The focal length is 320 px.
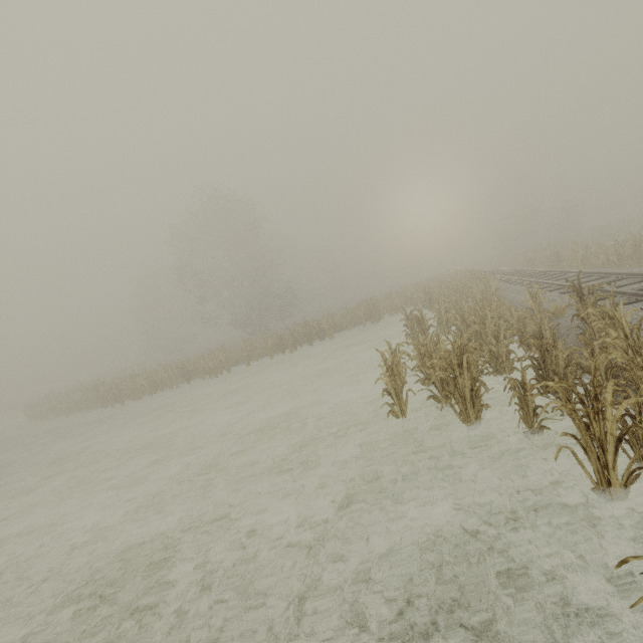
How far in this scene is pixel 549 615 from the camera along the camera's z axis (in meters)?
3.15

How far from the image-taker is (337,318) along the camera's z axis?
27.6 m

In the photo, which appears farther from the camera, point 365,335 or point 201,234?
point 201,234

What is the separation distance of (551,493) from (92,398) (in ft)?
98.2

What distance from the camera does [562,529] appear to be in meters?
3.98

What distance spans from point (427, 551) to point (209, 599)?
3097mm

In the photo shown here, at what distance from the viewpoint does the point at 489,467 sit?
17.9 ft

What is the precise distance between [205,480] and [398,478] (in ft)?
16.0

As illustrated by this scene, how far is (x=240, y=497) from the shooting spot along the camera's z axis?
6.77 meters

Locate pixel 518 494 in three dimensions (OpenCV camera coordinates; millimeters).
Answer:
(2890, 2537, 4707)

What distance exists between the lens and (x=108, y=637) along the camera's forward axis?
14.3 feet

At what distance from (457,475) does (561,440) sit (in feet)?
6.35

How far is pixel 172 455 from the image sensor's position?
33.9ft

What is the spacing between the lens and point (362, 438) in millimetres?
7742

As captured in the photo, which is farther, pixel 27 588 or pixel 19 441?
pixel 19 441

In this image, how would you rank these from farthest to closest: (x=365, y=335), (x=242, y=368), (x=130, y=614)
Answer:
1. (x=242, y=368)
2. (x=365, y=335)
3. (x=130, y=614)

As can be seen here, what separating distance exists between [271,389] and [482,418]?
9.89 metres

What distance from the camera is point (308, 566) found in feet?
14.9

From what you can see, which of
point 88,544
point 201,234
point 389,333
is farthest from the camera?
point 201,234

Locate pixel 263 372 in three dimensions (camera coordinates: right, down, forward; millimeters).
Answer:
(-3518, 3090, 19578)

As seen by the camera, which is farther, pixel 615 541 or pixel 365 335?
pixel 365 335
